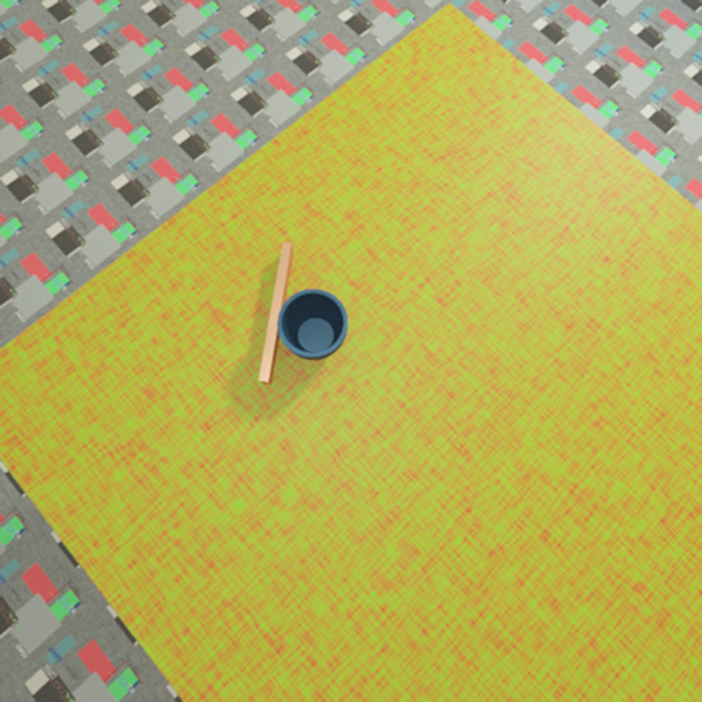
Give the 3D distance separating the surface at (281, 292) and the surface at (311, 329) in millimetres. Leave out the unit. 54
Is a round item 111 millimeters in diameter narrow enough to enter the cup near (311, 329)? Nope
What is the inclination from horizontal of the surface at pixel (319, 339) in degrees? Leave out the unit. 0
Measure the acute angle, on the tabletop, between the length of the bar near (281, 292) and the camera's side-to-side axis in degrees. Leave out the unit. 83
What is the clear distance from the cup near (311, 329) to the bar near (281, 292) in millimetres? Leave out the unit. 7
